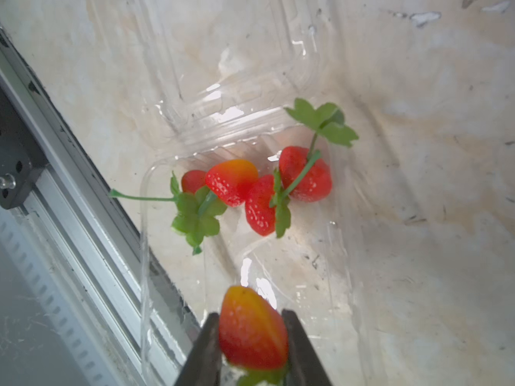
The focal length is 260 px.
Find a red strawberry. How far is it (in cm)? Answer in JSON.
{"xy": [254, 340], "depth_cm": 7.6}
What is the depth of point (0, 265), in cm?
25.1
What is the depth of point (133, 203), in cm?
17.6
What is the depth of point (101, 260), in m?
0.20
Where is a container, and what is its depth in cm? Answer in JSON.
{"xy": [221, 2], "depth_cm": 12.5}
